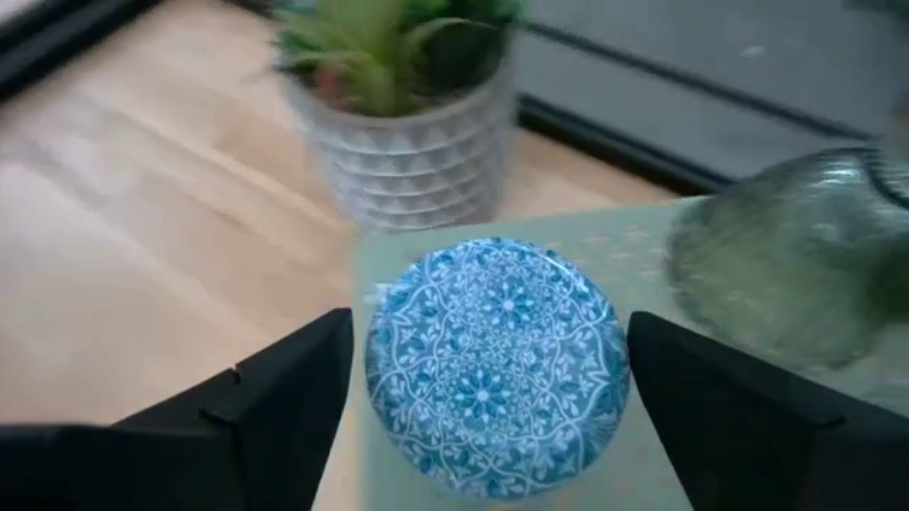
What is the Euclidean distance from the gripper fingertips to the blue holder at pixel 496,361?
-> 0.7 in.
